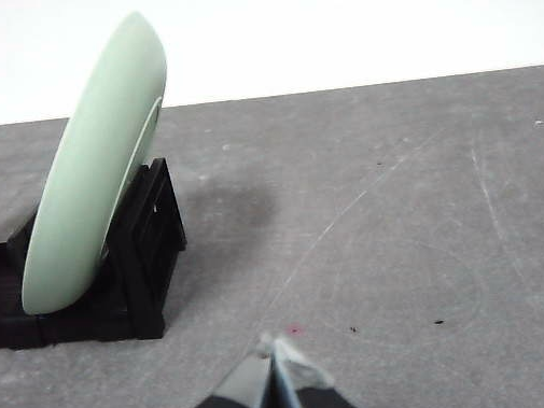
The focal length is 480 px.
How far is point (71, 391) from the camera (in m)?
0.29
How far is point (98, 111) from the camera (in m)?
0.23
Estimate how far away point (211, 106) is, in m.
0.72
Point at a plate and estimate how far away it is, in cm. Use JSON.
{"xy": [110, 128], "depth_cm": 23.4}
